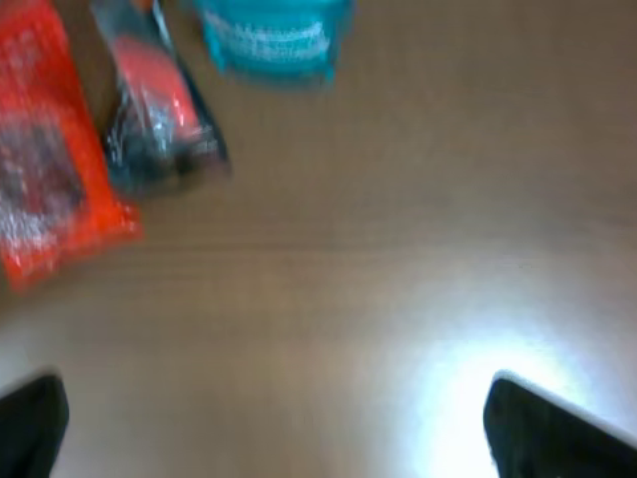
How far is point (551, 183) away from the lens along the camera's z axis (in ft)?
1.029

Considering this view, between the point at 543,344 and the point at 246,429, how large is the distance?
230 millimetres

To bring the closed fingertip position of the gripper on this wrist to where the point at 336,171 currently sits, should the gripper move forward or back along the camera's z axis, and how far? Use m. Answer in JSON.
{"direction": "forward", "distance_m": 0.207}

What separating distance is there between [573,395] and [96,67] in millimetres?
418

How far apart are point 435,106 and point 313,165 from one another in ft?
0.298

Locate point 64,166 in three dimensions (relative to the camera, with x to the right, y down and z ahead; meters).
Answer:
(-0.161, -0.046, 0.257)

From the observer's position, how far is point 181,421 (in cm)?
32.2

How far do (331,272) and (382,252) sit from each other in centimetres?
3.9

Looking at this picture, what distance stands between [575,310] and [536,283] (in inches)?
1.39

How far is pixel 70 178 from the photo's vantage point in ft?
0.848

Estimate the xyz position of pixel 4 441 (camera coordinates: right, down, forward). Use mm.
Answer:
(-53, 34, 67)

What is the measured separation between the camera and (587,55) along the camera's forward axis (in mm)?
302

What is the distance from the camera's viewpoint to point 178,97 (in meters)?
0.267

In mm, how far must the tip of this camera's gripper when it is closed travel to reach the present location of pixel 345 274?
221

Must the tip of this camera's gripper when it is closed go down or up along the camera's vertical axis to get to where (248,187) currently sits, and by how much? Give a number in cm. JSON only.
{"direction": "up", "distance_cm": 7.0}

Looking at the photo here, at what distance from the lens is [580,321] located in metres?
0.331

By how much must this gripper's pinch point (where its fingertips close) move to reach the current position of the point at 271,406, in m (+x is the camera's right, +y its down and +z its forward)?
(-0.026, 0.093, 0.231)

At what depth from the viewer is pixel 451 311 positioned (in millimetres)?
323

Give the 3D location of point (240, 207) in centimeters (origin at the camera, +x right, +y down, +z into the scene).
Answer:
(-5.5, -2.2, 30.0)

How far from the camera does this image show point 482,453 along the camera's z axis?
1.123 feet

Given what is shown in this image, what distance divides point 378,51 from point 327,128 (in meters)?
0.060

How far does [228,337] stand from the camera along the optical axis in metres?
0.314

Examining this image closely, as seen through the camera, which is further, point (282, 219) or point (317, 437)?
point (317, 437)

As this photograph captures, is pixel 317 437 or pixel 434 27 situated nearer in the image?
pixel 434 27
